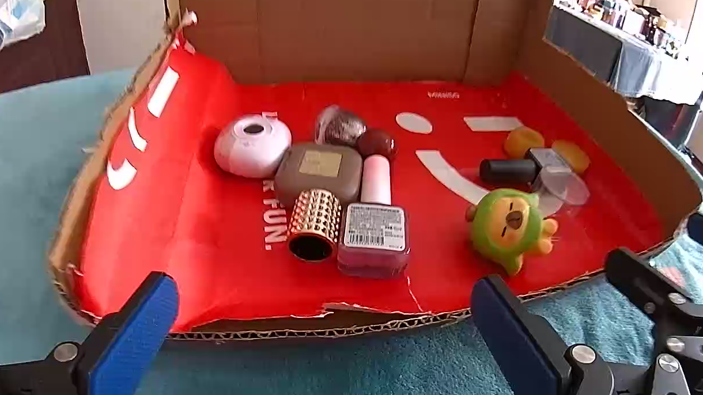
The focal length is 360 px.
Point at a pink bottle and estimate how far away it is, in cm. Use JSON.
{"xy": [375, 227], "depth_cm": 17.2}
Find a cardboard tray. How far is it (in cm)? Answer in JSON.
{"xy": [272, 3], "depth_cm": 28.5}
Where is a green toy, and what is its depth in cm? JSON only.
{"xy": [509, 227], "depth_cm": 16.3}
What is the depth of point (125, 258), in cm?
14.1
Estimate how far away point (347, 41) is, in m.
0.316
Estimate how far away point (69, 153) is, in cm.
24.0
